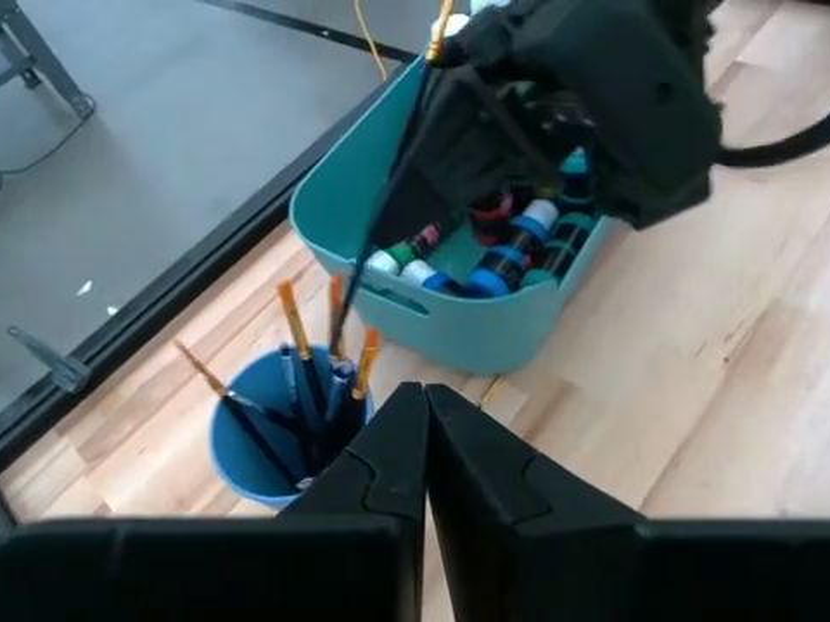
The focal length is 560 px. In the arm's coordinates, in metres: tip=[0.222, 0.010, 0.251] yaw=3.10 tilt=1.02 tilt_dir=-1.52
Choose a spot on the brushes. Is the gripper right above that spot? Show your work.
Brushes: at (310, 374)
Spot straight below the gripper: below the picture
Offset right in the picture ~ -0.070 m
Offset up in the picture ~ 0.110 m
Picture right, in the arm's axes = (cos(yaw), sin(yaw)) = (cos(3.10), sin(3.10)) = (-0.999, 0.042)
Picture up, in the arm's axes = (-sin(yaw), cos(yaw)) = (-0.042, -0.999)
Move = offset right * picture right + offset up * picture up = -0.070 * (-0.999, 0.042) + 0.110 * (-0.042, -0.999) = (0.065, -0.113) m
Target = tip + move = (0.222, 0.010) + (0.065, -0.113) = (0.287, -0.103) m
Distance to move = sqrt(0.065**2 + (-0.113)**2) = 0.130 m
Lined up (within 0.02 m)? 0.130 >= 0.02, so no
